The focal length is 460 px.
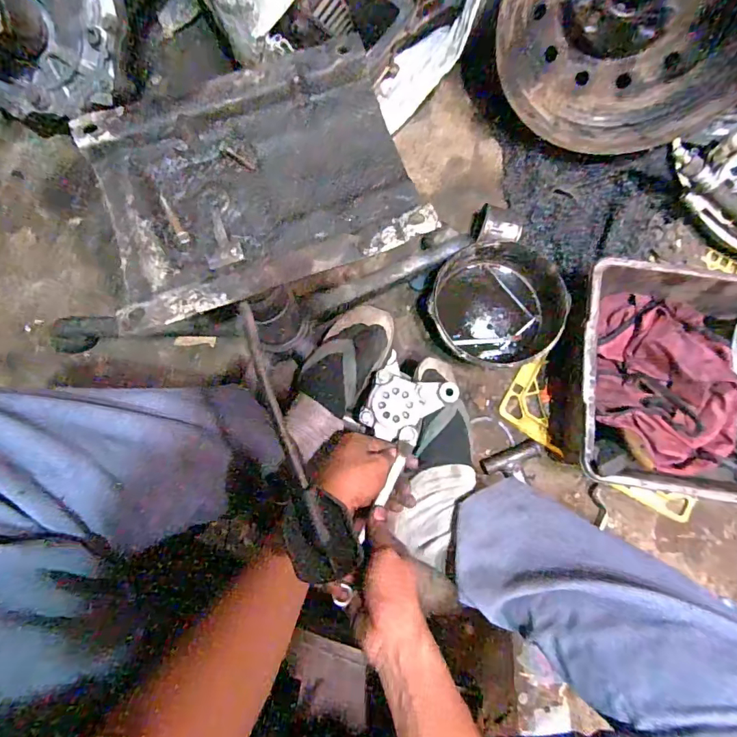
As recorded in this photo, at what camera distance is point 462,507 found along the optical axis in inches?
20.42

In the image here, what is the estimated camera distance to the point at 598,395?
25.12 inches

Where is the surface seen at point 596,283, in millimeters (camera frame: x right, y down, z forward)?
(316, -118, 634)

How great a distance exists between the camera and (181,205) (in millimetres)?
343

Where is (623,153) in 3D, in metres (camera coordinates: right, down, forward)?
(0.380, -0.321, 0.676)

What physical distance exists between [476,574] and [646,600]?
0.482 ft

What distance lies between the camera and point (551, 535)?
481 millimetres

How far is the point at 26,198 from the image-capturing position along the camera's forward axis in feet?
2.62

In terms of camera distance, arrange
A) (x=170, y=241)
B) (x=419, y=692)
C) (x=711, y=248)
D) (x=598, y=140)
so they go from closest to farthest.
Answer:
(x=170, y=241) < (x=419, y=692) < (x=598, y=140) < (x=711, y=248)

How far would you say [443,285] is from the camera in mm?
694

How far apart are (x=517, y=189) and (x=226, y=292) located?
0.62m

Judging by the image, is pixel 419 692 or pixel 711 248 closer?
pixel 419 692

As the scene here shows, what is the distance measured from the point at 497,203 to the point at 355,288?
30.3cm

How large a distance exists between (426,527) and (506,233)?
446mm

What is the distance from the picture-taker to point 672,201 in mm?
742

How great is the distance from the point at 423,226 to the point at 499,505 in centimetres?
33.8

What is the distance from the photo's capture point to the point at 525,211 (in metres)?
0.76

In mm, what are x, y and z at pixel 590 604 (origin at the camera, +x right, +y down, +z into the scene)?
(190, 202, 405)

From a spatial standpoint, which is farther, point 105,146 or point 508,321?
point 508,321

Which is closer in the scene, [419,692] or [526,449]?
[419,692]

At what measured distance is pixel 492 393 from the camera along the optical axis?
2.384 ft

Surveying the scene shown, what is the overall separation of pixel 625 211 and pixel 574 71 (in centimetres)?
23.8

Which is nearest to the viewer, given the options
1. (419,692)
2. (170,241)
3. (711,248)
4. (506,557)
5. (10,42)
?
(170,241)
